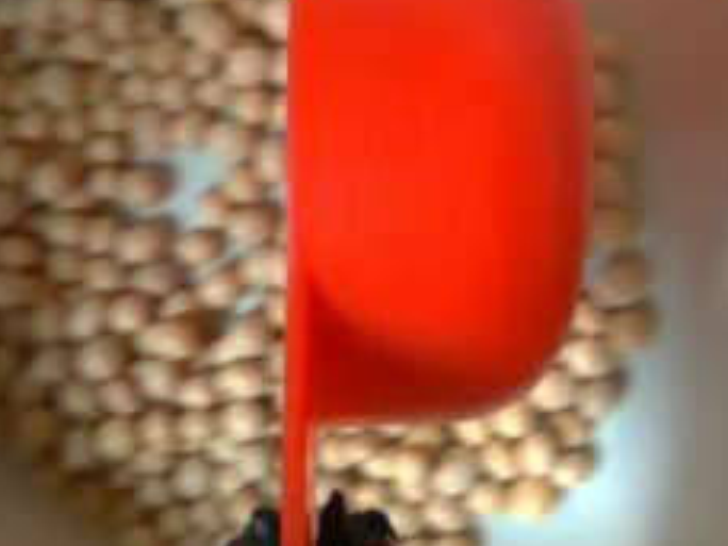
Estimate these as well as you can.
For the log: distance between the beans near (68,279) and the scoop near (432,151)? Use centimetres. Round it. 9 centimetres or so.
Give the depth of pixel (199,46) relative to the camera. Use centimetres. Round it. Approximately 16 centimetres.
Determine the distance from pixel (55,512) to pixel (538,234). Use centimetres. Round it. Approximately 10 centimetres.
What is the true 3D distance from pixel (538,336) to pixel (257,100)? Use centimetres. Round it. Close to 8 centimetres.
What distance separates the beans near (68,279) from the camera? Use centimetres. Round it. That's 16 centimetres.
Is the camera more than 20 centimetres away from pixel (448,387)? nope
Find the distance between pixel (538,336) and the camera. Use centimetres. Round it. The camera is 10 centimetres from pixel (538,336).
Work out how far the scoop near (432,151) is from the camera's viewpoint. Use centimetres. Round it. The scoop near (432,151) sits about 10 centimetres away.
